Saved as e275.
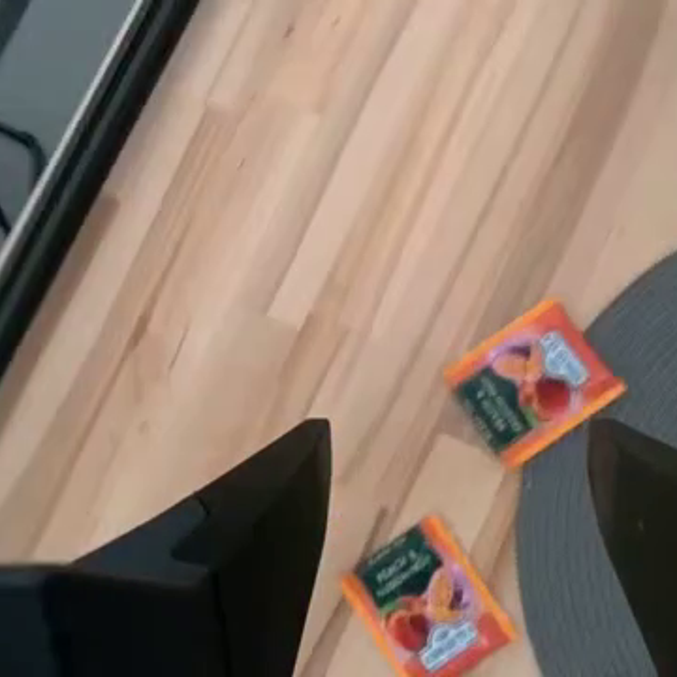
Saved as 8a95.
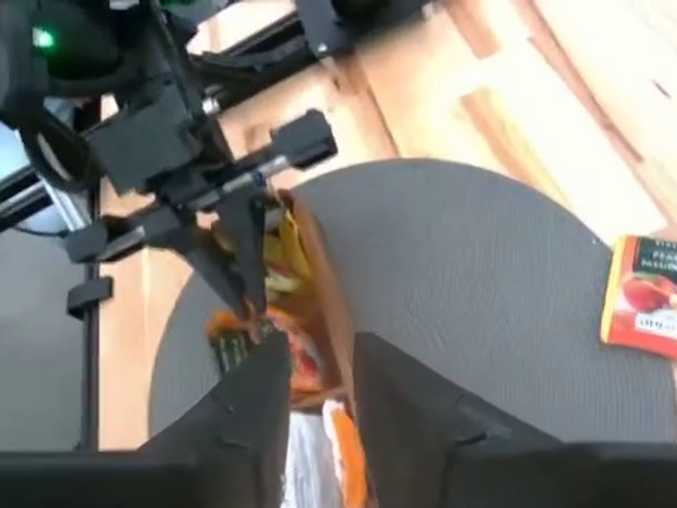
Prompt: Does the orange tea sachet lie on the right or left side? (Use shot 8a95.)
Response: right

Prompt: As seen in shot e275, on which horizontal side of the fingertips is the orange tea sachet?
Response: right

